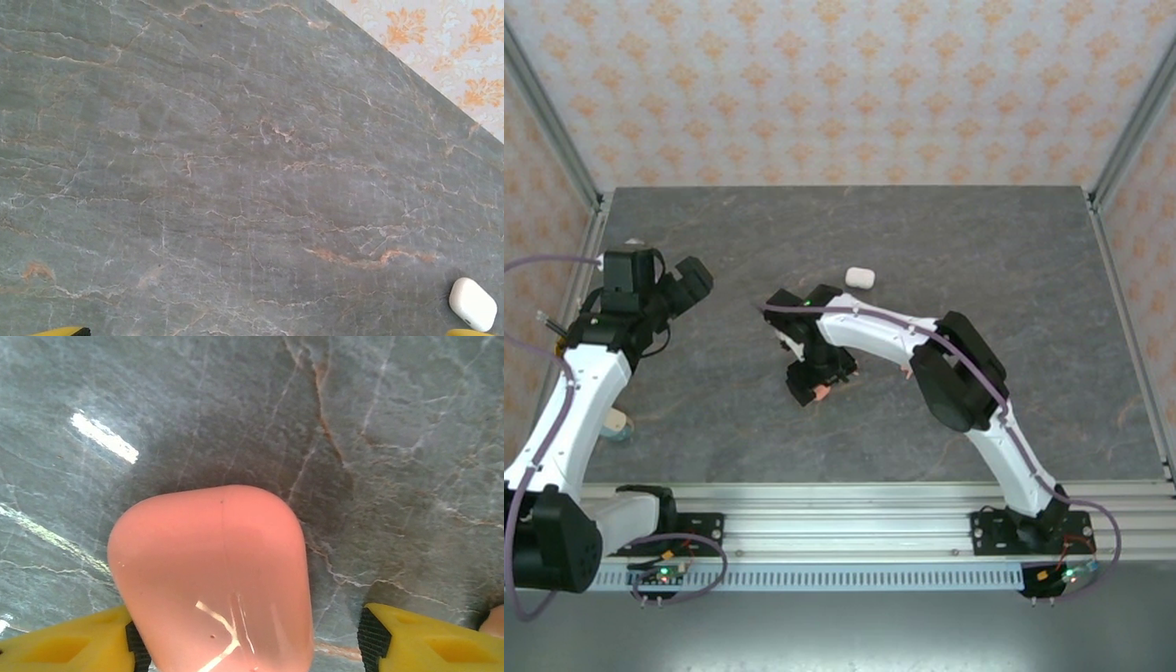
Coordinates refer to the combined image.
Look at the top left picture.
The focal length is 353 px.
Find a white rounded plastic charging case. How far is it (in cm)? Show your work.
Position in the image: (472, 304)
Edge pixels: (452, 284), (493, 323)
Apparent size = sqrt((493 - 452)**2 + (323 - 284)**2) = 57 px
True size ~ 6.0 cm
Distance = focal length * true size / apparent size = 353 * 6.0 / 57 = 37.2 cm
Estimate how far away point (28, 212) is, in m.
0.25
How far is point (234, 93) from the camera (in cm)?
34.9
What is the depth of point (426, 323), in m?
0.37
